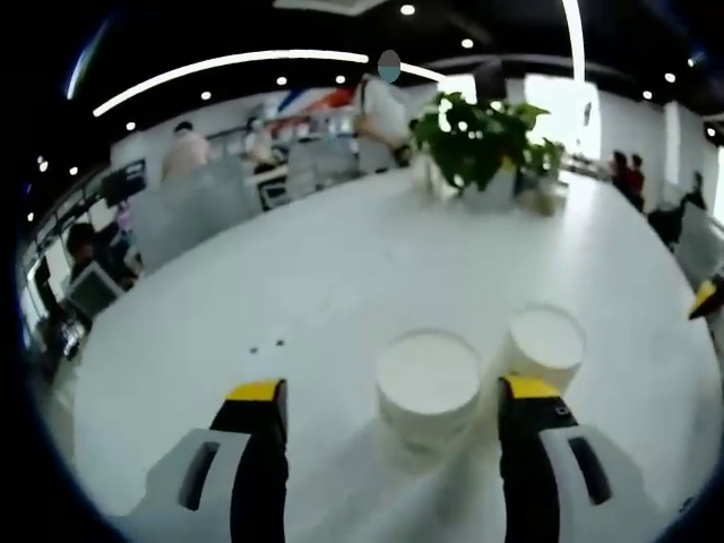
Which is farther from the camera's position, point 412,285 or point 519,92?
point 519,92

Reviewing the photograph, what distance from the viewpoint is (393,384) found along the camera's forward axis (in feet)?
0.336

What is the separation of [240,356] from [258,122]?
488.7 cm

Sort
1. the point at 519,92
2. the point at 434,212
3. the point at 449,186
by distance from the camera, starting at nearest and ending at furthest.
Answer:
the point at 434,212
the point at 449,186
the point at 519,92

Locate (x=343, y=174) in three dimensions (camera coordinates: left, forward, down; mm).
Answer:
(395, 2066, -953)

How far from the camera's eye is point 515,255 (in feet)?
1.135

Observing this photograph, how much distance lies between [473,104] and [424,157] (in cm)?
20.3

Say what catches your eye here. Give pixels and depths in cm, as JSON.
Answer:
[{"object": "glossy white table", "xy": [283, 283], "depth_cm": 34.1}]

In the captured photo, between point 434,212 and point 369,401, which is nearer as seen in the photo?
point 369,401

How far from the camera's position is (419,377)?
104 mm

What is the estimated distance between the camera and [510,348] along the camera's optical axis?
0.375 feet

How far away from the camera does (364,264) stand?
1.194ft

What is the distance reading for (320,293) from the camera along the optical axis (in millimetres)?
310

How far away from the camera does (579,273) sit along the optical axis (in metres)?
0.287

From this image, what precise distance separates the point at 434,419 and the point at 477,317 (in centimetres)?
17.7

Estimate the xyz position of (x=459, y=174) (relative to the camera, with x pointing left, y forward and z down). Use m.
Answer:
(-0.167, 0.494, -0.233)

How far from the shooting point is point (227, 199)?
644mm

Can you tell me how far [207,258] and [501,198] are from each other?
29.16 inches
